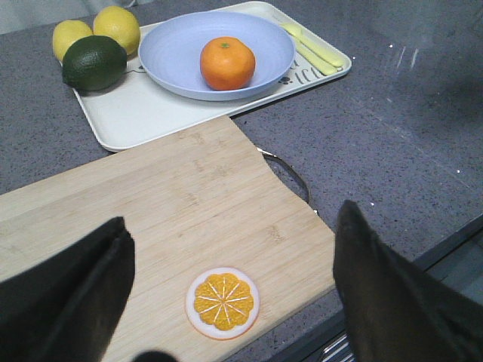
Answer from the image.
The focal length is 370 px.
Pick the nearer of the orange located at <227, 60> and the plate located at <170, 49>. The orange is closer to the camera.
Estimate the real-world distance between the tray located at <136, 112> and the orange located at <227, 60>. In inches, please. About 5.3 in.
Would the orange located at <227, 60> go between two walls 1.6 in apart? nope
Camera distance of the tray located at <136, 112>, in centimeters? I'd say 48.1 cm.
